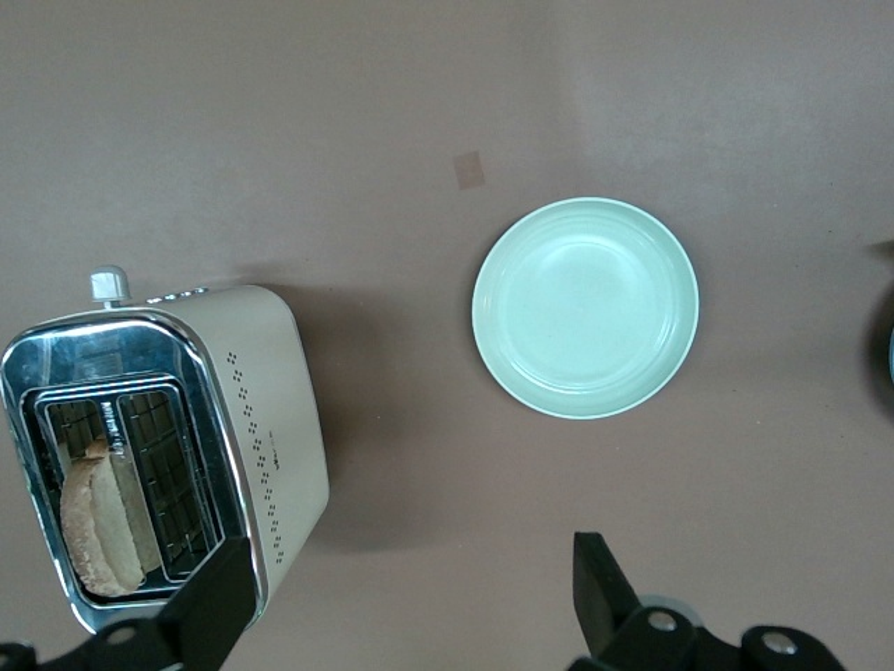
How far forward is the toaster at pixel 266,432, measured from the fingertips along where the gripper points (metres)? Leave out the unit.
0.242
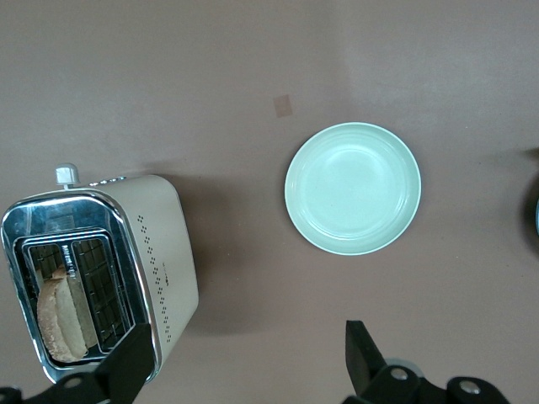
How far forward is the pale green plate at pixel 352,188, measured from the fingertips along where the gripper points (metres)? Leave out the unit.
0.341
